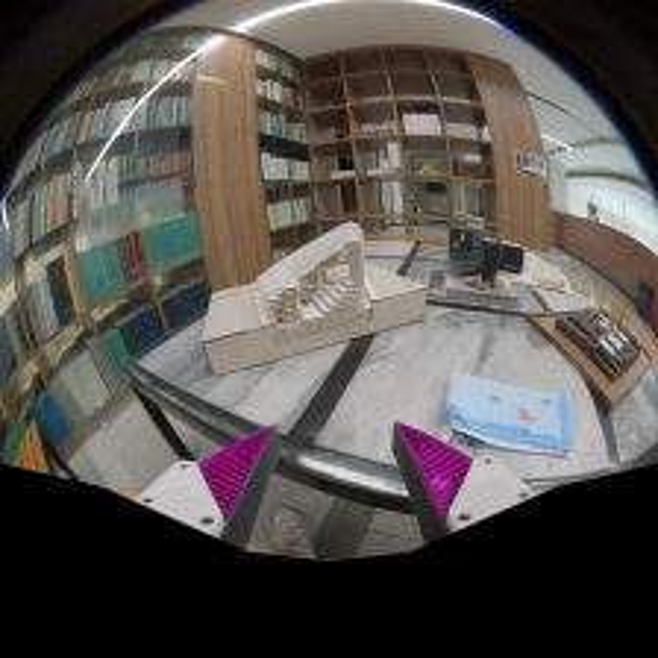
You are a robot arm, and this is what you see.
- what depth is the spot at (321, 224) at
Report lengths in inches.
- 126.0in
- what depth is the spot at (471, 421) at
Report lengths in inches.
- 12.7in
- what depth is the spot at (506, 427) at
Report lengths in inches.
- 11.8in
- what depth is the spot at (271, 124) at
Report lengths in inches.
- 75.1in
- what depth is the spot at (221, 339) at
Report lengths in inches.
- 19.5in
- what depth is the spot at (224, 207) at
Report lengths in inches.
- 65.9in
